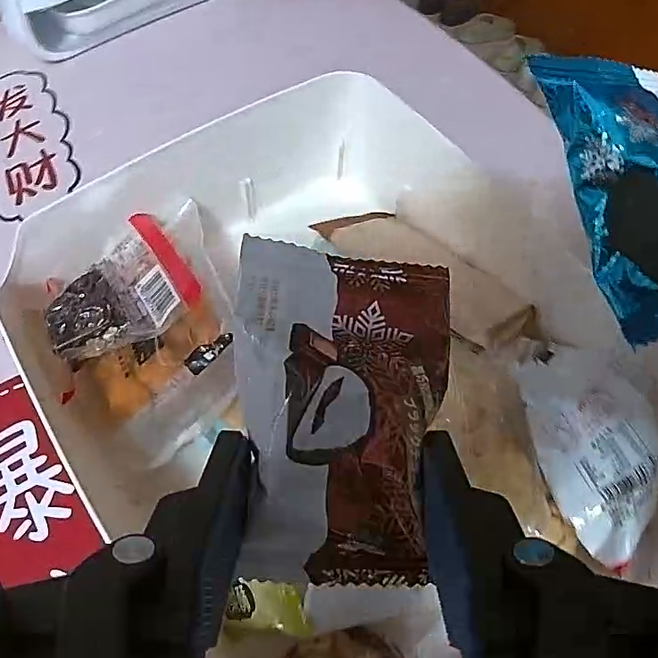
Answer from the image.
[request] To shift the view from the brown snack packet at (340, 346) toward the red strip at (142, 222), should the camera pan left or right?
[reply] Left
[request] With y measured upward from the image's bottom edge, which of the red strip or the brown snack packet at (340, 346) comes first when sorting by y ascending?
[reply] The brown snack packet
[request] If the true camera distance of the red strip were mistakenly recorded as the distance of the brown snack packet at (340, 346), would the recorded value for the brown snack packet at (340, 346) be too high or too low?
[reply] Too high
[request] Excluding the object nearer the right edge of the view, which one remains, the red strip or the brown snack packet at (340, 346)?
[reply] The red strip
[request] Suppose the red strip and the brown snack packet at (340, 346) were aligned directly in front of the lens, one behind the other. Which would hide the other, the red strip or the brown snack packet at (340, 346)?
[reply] The brown snack packet
